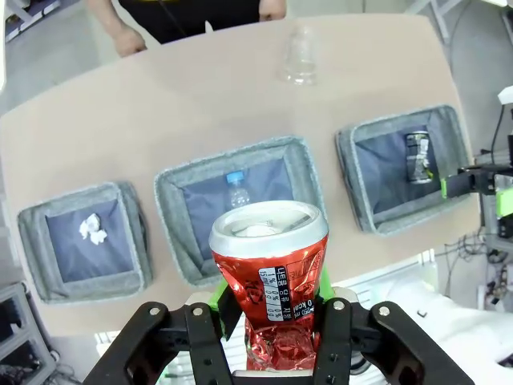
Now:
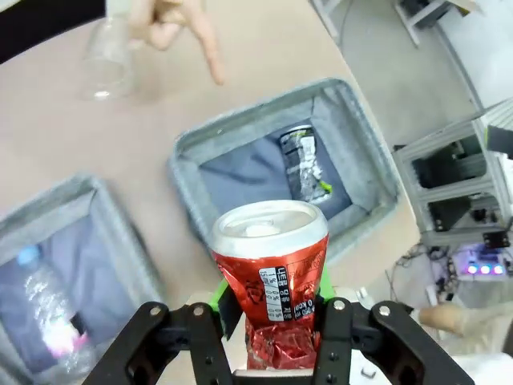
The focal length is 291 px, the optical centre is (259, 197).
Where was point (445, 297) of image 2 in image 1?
[491, 300]
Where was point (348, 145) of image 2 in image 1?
[447, 149]
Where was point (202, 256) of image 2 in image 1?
[347, 199]
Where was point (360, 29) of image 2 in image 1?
[468, 33]
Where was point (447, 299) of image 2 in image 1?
[492, 302]
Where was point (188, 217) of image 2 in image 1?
[343, 175]
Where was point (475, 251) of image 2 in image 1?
out of view
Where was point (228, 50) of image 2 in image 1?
[380, 65]
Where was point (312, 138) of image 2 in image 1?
[427, 140]
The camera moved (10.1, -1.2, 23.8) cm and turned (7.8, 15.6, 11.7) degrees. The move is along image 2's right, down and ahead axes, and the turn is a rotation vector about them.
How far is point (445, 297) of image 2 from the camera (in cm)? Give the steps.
Same point in image 1: (491, 300)
Lens distortion: too large to triangulate
Estimated depth ≈ 160.3 cm
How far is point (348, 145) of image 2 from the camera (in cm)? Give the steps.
Same point in image 1: (447, 149)
Lens distortion: too large to triangulate
Estimated depth ≈ 46.0 cm
